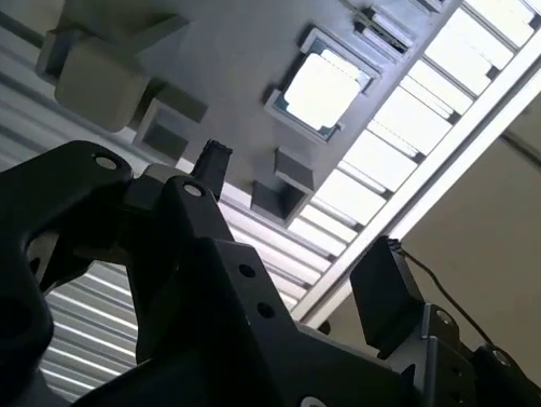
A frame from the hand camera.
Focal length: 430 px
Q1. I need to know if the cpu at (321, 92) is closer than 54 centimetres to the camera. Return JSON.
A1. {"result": true}

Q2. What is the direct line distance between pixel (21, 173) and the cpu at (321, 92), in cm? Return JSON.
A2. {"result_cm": 23.7}

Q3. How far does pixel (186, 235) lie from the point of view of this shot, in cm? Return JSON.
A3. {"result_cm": 9.2}

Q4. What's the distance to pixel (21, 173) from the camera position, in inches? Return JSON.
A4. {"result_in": 3.3}

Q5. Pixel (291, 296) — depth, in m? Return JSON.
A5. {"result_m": 0.413}

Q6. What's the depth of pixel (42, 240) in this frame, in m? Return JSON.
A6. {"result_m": 0.077}

